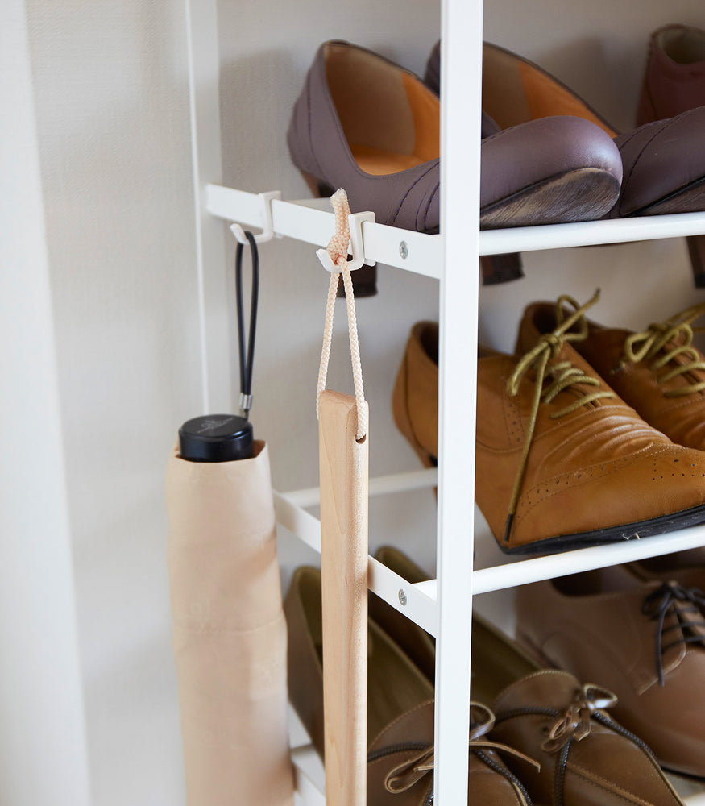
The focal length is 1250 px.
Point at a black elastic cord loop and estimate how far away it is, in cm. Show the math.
Position in the image: (253, 311)
Opposite edges: (246, 230), (246, 393)
Size in the image = 393 - 230 = 163 px
Real size ~ 9.8 cm
Distance = focal length * real size / size in the image = 1250 * 9.8 / 163 = 75.2 cm
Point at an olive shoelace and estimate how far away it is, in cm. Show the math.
Position in the image: (557, 382)
Opposite edges: (504, 539), (596, 292)
Size in the image = sqrt((596 - 504)**2 + (539 - 292)**2) = 264 px
Real size ~ 15.8 cm
Distance = focal length * real size / size in the image = 1250 * 15.8 / 264 = 74.8 cm
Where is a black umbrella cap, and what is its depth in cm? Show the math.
Position in the image: (216, 438)
Opposite edges: (179, 440), (254, 437)
Size in the image = sqrt((254 - 179)**2 + (440 - 437)**2) = 75 px
Real size ~ 4.2 cm
Distance = focal length * real size / size in the image = 1250 * 4.2 / 75 = 70.0 cm
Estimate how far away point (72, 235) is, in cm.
77.0
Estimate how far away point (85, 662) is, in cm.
83.2
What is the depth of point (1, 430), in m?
0.790
